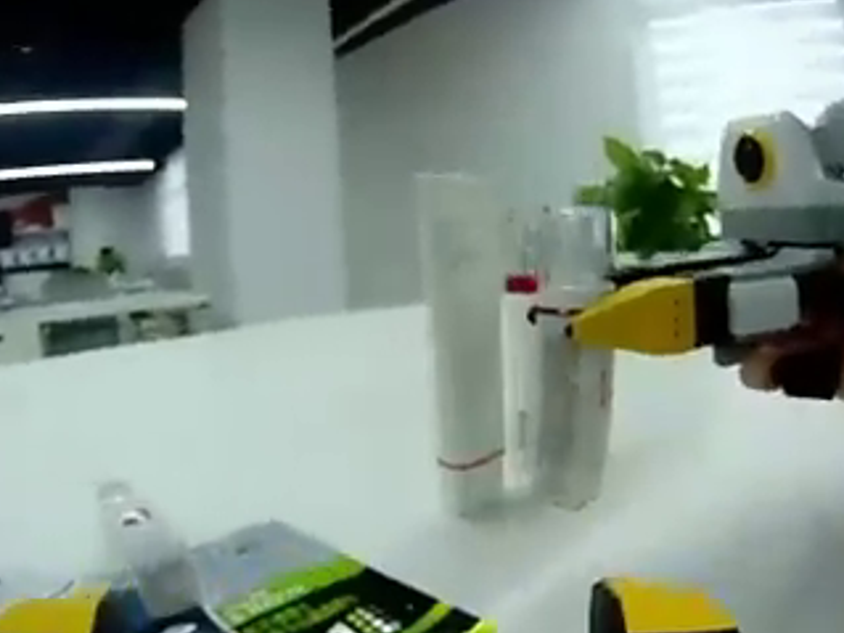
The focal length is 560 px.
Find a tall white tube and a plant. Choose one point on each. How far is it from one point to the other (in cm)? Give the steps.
Tall white tube: at (461, 223), depth ≈ 27.7 cm
Plant: at (660, 197), depth ≈ 93.8 cm
Difference in the image plane ≈ 57.9 cm
Depth difference = 93.8 - 27.7 = 66.1 cm
Total distance = √(difference in the image plane² + depth difference²) = √(57.9² + 66.1²) = 87.9 cm
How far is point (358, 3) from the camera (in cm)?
322.8
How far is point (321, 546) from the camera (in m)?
0.271
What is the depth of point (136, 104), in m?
4.274
